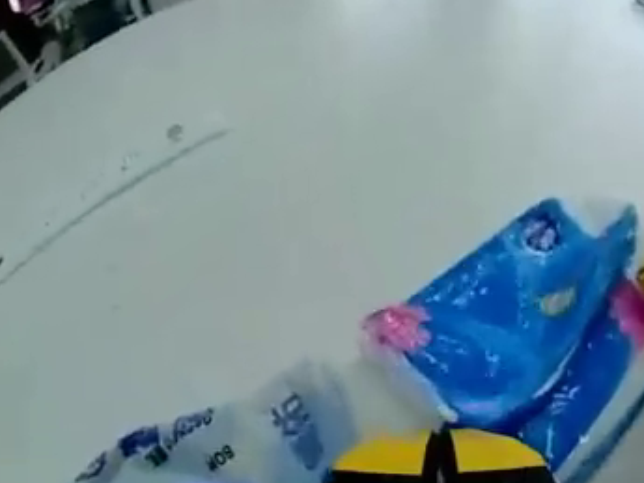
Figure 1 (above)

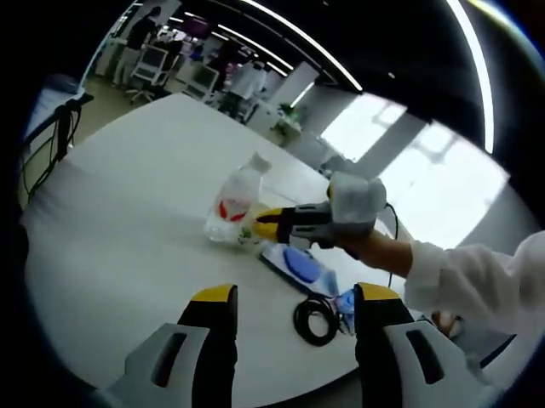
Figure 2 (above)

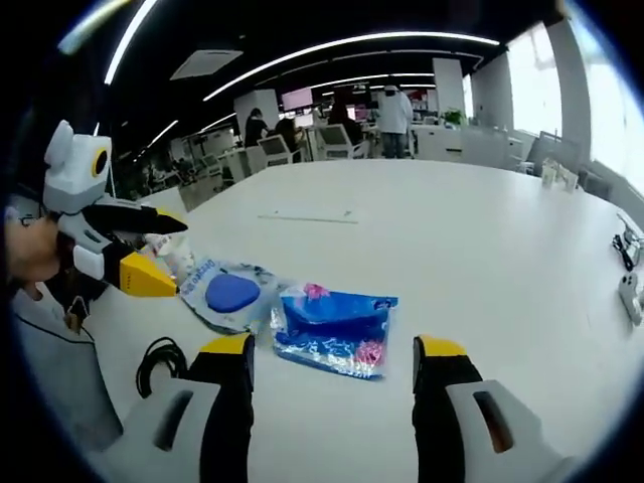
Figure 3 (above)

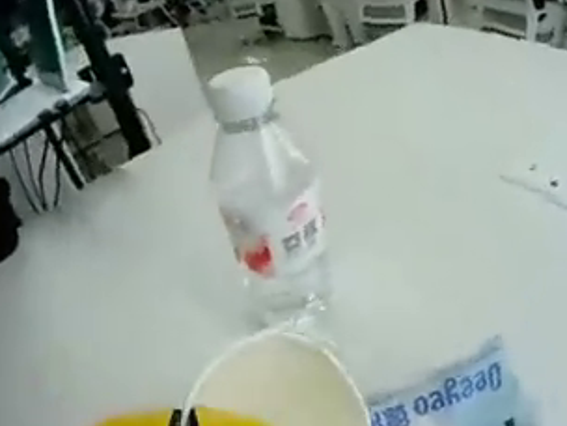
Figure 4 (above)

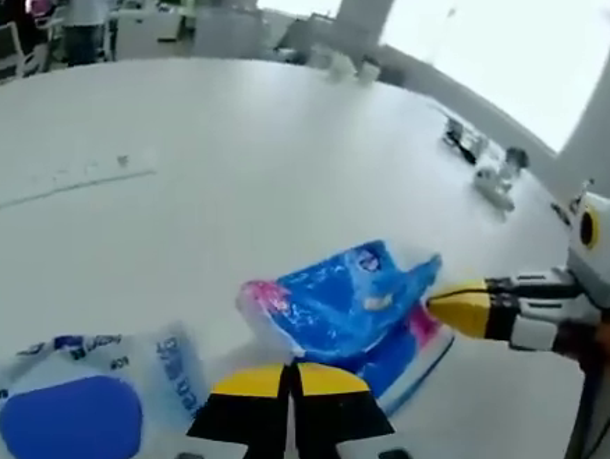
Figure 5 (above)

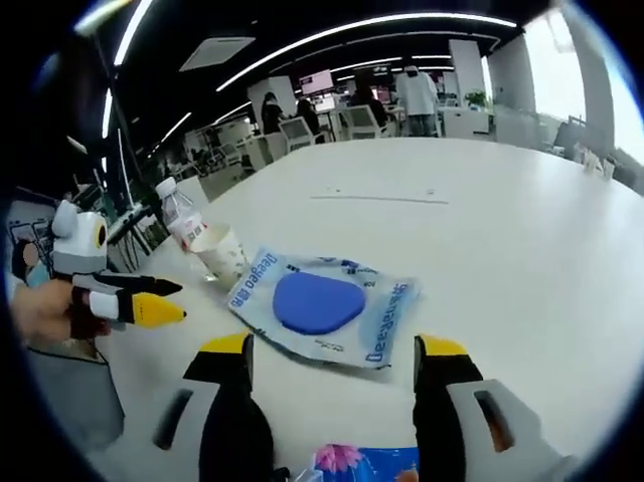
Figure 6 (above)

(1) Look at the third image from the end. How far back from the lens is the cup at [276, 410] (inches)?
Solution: 4.7 inches
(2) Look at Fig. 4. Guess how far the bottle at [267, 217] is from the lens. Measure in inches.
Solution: 8.2 inches
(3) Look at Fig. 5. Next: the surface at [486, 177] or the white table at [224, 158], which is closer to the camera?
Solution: The white table at [224, 158]
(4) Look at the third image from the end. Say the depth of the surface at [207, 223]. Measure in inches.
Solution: 15.8 inches
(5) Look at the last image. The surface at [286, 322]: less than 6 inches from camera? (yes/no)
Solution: No
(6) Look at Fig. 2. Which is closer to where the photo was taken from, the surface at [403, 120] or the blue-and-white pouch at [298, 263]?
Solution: The blue-and-white pouch at [298, 263]
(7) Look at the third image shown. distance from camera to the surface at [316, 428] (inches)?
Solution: 5.6 inches
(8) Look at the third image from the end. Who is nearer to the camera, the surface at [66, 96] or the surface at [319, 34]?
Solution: The surface at [66, 96]
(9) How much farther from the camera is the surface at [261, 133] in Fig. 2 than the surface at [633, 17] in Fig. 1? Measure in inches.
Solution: 99.7 inches
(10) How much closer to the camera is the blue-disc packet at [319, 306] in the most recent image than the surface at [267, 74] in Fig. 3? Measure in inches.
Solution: 146.5 inches
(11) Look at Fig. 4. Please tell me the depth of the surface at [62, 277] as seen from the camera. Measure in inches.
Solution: 14.5 inches
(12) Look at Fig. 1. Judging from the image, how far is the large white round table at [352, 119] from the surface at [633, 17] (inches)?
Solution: 22.1 inches
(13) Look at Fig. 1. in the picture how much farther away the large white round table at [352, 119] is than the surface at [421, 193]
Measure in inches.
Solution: 2.2 inches
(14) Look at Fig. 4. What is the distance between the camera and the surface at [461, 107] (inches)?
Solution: 20.1 inches
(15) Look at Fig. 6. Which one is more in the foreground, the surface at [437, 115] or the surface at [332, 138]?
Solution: The surface at [437, 115]
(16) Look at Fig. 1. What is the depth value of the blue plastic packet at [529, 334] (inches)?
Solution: 5.4 inches
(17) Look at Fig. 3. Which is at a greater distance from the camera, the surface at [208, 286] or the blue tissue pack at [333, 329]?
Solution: The surface at [208, 286]
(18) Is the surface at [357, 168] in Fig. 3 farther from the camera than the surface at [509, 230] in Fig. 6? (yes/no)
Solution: Yes
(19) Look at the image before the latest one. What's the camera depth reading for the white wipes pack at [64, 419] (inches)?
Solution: 4.1 inches
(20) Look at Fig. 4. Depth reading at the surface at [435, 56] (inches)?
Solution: 27.5 inches
